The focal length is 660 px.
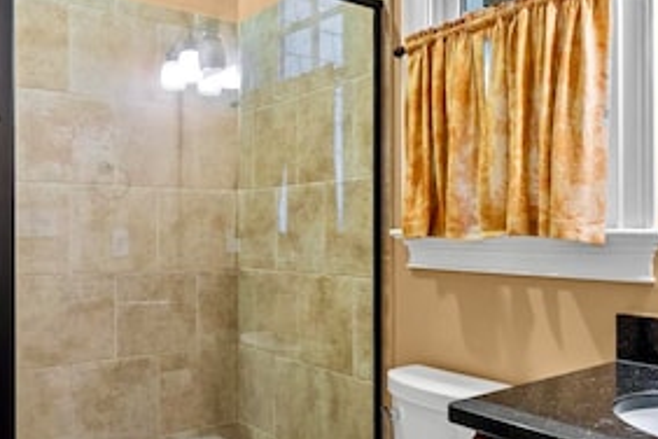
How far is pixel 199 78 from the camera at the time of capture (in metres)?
2.39

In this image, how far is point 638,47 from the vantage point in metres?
1.36

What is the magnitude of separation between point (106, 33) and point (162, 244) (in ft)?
2.37

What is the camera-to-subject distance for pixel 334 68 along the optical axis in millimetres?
2135

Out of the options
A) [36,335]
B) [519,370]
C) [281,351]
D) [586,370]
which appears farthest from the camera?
[281,351]

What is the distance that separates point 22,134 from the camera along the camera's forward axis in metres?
1.94

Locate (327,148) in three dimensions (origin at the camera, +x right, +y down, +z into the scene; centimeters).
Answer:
(0, -23, 216)

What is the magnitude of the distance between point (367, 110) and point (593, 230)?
902 mm

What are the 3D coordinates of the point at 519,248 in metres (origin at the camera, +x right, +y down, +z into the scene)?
(0.46, 0.07, 1.57)

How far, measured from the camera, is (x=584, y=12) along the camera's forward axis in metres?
1.40

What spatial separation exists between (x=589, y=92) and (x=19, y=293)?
5.14ft

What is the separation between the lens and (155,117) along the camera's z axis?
7.49ft

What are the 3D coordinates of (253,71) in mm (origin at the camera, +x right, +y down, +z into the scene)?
(-270, -531, 2416)

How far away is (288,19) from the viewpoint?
89.4 inches

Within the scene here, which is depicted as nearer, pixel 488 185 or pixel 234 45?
pixel 488 185

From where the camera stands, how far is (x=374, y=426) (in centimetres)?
203

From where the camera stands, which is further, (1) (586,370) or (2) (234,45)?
(2) (234,45)

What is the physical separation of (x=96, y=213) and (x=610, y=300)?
5.11ft

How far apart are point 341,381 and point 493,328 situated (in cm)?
63

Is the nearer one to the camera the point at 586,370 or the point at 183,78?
the point at 586,370

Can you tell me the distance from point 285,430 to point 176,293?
2.04ft

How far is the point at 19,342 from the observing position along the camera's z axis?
71.4 inches

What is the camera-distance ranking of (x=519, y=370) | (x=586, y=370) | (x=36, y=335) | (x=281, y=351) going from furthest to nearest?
(x=281, y=351)
(x=36, y=335)
(x=519, y=370)
(x=586, y=370)
